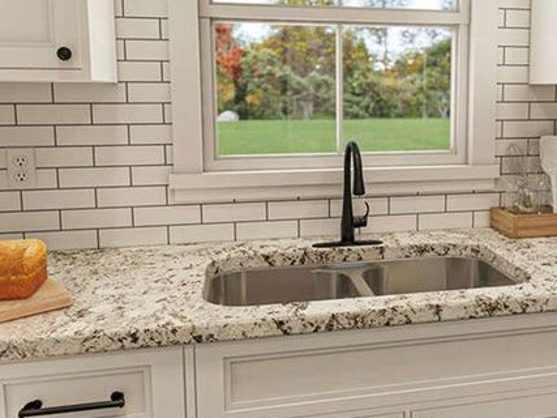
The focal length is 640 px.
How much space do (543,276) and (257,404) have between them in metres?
0.77

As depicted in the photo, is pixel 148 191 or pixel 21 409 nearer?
pixel 21 409

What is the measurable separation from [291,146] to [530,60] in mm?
861

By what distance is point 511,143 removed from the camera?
212 centimetres

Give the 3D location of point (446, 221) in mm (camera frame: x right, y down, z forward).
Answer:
(577, 43, 2155)

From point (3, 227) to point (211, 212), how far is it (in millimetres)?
586

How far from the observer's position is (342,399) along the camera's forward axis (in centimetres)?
148

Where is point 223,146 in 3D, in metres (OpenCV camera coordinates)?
(-0.17, -0.20, 2.12)

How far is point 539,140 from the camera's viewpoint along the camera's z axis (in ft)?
6.87

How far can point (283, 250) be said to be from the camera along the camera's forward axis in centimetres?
199

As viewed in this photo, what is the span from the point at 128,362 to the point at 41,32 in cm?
80

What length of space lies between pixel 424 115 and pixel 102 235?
110 centimetres

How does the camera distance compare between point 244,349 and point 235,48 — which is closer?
point 244,349

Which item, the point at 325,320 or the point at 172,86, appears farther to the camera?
the point at 172,86

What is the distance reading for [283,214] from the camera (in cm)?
211

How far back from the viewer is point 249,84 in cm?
210

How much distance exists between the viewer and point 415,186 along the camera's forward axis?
2.12 m

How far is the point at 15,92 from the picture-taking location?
1943 mm

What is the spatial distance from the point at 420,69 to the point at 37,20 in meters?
1.18

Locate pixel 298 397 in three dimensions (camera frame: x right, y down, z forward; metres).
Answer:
(0.05, 0.41, 1.47)

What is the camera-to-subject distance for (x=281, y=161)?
83.4 inches
